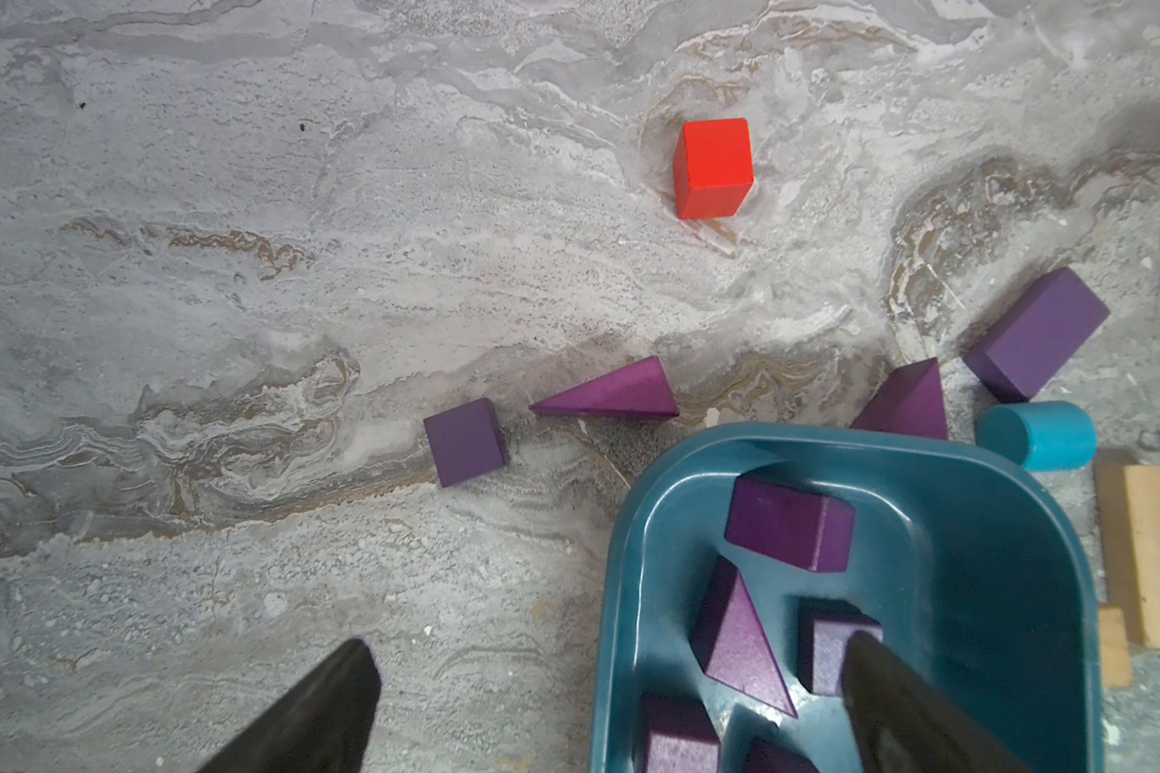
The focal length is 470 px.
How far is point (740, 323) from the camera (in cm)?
22.9
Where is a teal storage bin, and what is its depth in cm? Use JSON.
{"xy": [968, 565], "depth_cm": 19.5}
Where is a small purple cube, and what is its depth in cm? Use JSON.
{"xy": [468, 447], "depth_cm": 20.5}
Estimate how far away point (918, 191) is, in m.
0.238
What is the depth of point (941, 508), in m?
0.196
